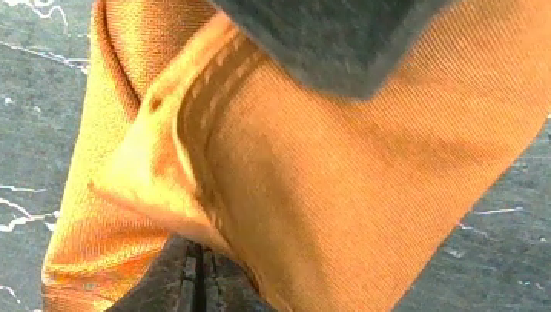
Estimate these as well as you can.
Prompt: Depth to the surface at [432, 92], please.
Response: 149 mm

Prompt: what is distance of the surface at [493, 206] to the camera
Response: 165 mm

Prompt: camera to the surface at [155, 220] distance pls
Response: 148 mm

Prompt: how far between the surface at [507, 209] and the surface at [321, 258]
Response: 48 mm

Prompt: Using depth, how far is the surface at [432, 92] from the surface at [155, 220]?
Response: 67 mm

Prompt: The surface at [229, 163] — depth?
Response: 151 mm

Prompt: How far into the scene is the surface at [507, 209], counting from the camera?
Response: 165 mm

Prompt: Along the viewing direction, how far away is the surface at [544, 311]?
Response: 171 mm

